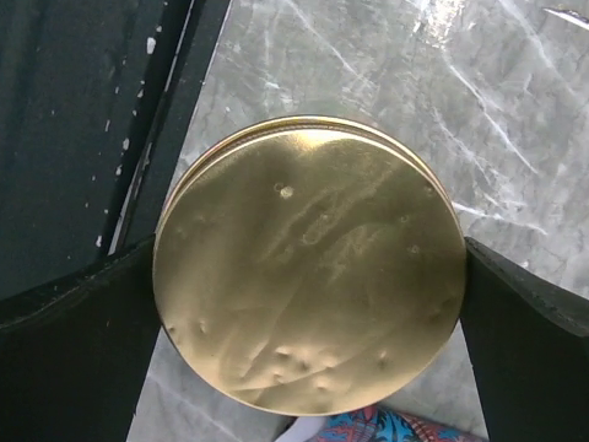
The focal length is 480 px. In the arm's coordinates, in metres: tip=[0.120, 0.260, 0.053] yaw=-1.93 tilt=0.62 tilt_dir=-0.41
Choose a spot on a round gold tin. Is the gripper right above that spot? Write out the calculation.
Round gold tin: at (308, 264)
Going straight down, the gripper lands at: (310, 247)
Gap right in the picture ≈ 0.000 m
Gap up in the picture ≈ 0.009 m, ignoring height (the point only appears below the landing spot because of the viewpoint)
Picture right, in the arm's axes = (cos(yaw), sin(yaw)) = (cos(-1.93), sin(-1.93)) = (-0.352, -0.936)
Picture up, in the arm's axes = (-sin(yaw), cos(yaw)) = (0.936, -0.352)
Move = gap right × picture right + gap up × picture up = 0.000 × (-0.352, -0.936) + 0.009 × (0.936, -0.352) = (0.008, -0.003) m
Goal = tip + move = (0.120, 0.260) + (0.008, -0.003) = (0.128, 0.257) m
Length of the move = √(0.008² + (-0.003)²) = 0.009 m
Lined up (within 0.02 m)? 0.009 < 0.02, so yes
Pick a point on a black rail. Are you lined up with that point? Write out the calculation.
Black rail: at (36, 80)
Going straight down, the gripper lands at: (310, 247)
Gap right in the picture ≈ -0.100 m
Gap up in the picture ≈ 0.050 m
Picture right, in the arm's axes = (cos(yaw), sin(yaw)) = (cos(-1.93), sin(-1.93)) = (-0.352, -0.936)
Picture up, in the arm's axes = (-sin(yaw), cos(yaw)) = (0.936, -0.352)
Move = gap right × picture right + gap up × picture up = -0.100 × (-0.352, -0.936) + 0.050 × (0.936, -0.352) = (0.082, 0.076) m
Goal = tip + move = (0.120, 0.260) + (0.082, 0.076) = (0.202, 0.336) m
Length of the move = √(0.082² + 0.076²) = 0.112 m
Lined up (within 0.02 m)? 0.112 ≥ 0.02, so no
